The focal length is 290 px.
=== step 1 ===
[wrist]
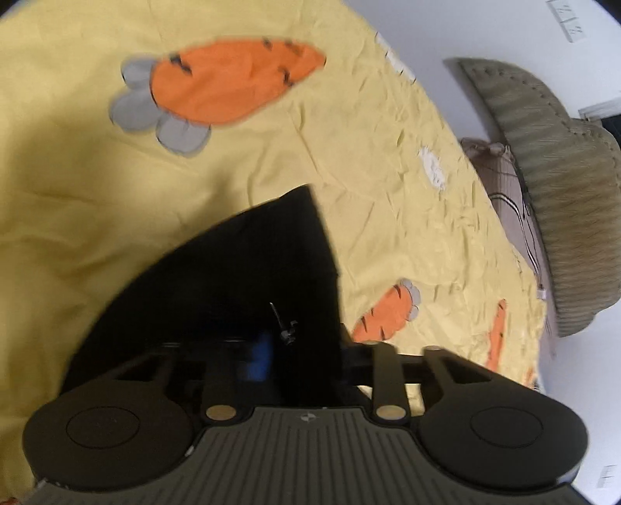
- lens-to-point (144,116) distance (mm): 156
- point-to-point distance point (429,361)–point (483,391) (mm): 26
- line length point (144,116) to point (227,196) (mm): 84
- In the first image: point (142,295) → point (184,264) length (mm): 30
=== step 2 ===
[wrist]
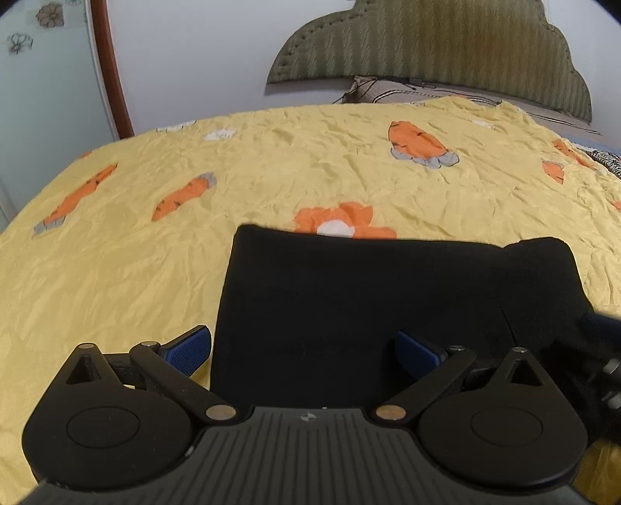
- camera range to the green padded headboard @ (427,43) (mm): 961
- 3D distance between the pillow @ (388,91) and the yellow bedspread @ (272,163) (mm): 768
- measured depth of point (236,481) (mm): 40
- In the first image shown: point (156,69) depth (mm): 161
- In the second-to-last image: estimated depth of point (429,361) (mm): 87
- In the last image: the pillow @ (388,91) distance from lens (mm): 874
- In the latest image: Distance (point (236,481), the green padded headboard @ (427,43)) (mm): 1494
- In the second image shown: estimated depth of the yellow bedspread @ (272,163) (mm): 368
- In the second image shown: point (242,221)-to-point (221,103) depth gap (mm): 902
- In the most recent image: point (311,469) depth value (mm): 44
